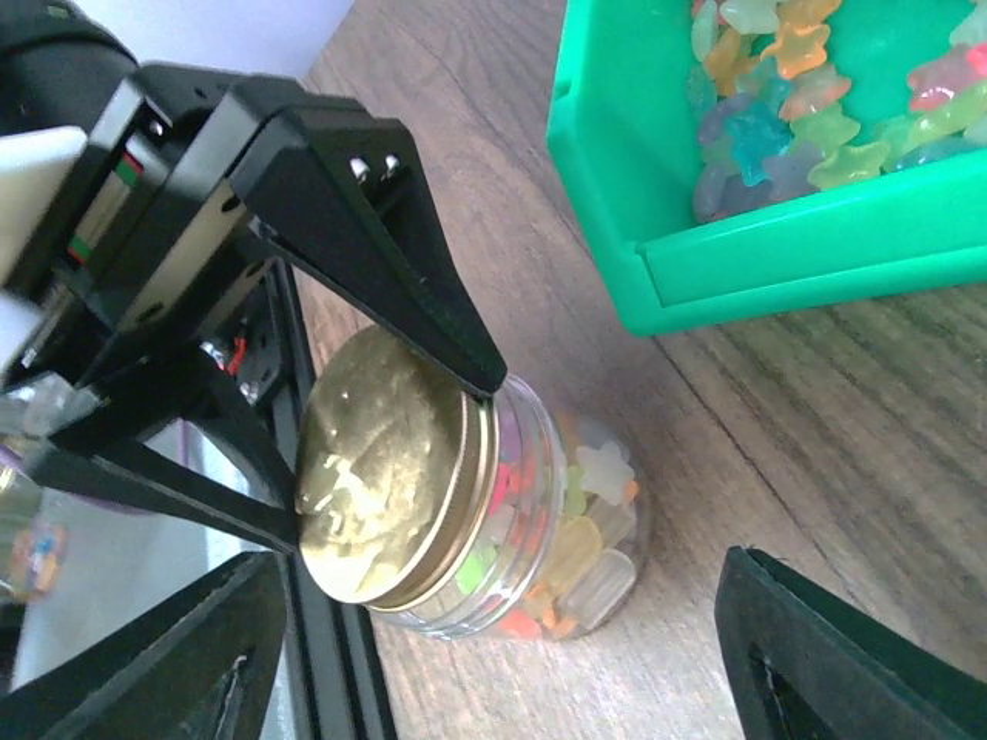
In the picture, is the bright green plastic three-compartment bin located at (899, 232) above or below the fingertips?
Above
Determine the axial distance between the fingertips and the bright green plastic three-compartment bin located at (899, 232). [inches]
2.7 in
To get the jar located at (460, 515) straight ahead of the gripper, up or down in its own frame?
Down
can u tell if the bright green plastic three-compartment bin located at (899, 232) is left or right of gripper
Right
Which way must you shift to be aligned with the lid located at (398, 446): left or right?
Left
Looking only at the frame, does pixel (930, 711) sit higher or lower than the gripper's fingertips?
Lower
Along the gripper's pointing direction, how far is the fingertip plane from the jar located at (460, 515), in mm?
47 mm
